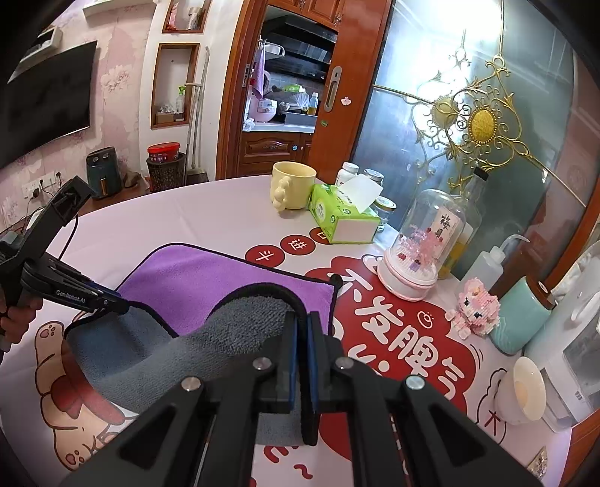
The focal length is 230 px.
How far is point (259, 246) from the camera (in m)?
0.38
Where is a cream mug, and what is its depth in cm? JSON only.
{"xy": [292, 181], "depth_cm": 43.5}
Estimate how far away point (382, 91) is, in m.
0.46
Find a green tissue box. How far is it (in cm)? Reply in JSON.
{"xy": [334, 212], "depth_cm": 39.5}
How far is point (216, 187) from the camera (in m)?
0.51
